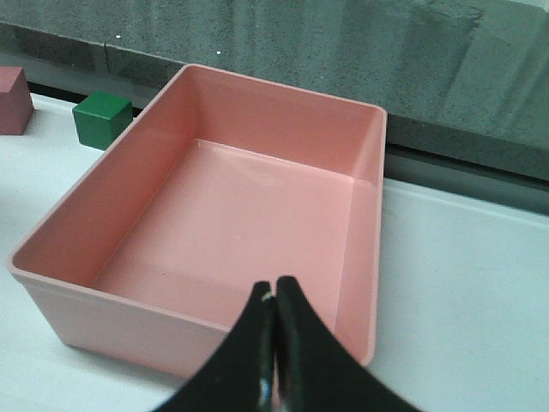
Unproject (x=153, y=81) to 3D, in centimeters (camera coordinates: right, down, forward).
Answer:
(-14.9, -14.4, 53.7)

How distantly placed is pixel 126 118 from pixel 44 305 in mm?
285

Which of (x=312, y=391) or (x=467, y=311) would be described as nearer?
(x=312, y=391)

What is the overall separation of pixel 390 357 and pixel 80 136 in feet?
1.39

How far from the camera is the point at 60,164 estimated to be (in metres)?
0.49

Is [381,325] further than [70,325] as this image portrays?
Yes

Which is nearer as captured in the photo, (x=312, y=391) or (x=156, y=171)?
(x=312, y=391)

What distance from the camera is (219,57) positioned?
538 millimetres

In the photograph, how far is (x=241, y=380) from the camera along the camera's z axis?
0.07m

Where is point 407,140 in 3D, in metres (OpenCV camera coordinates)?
(0.164, -0.067, 0.510)

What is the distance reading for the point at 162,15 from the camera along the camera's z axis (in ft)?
1.99

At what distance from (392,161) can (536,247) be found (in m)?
0.19

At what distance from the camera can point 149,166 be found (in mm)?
440

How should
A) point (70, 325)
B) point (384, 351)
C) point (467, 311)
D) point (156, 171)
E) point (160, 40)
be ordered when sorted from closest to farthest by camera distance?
point (70, 325)
point (384, 351)
point (467, 311)
point (156, 171)
point (160, 40)

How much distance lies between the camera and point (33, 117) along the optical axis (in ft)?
1.80

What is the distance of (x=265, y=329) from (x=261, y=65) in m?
0.49

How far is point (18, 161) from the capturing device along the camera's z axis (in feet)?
1.60

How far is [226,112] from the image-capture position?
52.3 centimetres

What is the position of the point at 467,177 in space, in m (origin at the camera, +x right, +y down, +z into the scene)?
(0.248, -0.024, 0.537)

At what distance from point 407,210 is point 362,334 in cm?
26.6

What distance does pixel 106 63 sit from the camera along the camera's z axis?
533 millimetres

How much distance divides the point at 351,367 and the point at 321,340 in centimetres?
1.0

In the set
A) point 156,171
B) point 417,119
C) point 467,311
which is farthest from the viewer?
point 417,119
